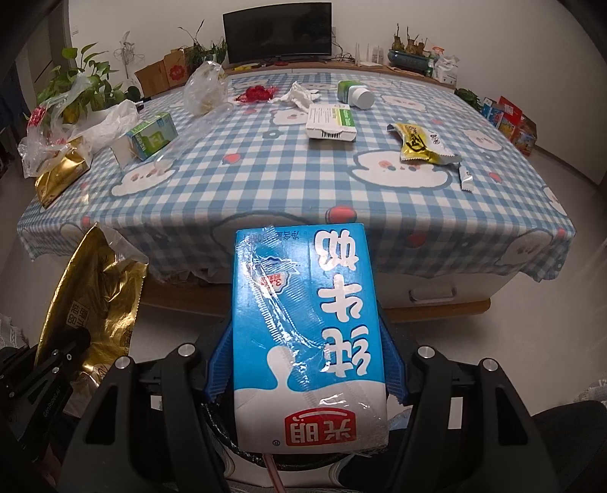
**Quick one: depth of the green box at <151, 136>?
A) 56.1 cm
B) 27.5 cm**
B

**What's the distance to the blue checked cloth at <266, 181> from the camera position?
A) 8.2 cm
B) 16.2 cm
C) 22.8 cm
D) 11.5 cm**
C

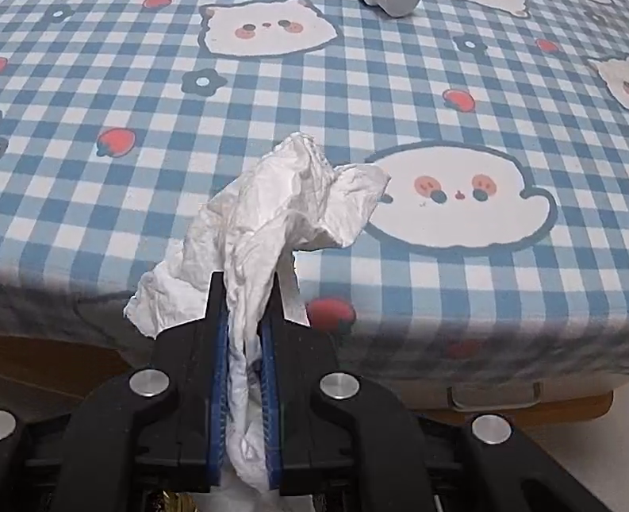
**Quick one: depth of the crumpled white tissue at <285, 200>?
A) 19.3 cm
B) 12.0 cm
C) 31.0 cm
D) 49.9 cm**
B

**What's the distance to pixel <147, 141> from the camera position?
A) 26.6 cm
B) 17.8 cm
C) 39.9 cm
D) 59.7 cm**
A

